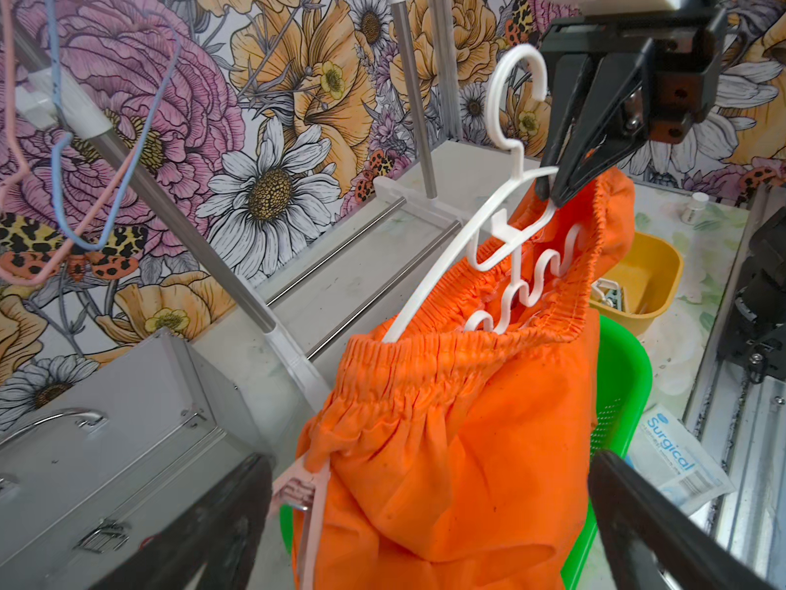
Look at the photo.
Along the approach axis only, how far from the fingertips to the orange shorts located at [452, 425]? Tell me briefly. About 81 millimetres, forward only.
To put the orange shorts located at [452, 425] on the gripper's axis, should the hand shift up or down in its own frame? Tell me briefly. You'd move down.
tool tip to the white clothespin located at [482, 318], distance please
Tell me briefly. Looks like 127 millimetres.
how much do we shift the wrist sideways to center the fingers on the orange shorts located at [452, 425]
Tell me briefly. It comes to 11 millimetres right.
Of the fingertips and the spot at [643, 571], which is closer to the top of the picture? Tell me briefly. The fingertips are nearer the top of the picture than the spot at [643, 571].
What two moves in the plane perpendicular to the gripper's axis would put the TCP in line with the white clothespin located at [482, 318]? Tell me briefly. Go 31 millimetres right and 26 millimetres down.
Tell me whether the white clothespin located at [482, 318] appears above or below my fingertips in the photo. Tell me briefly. The white clothespin located at [482, 318] appears above the fingertips in the photo.
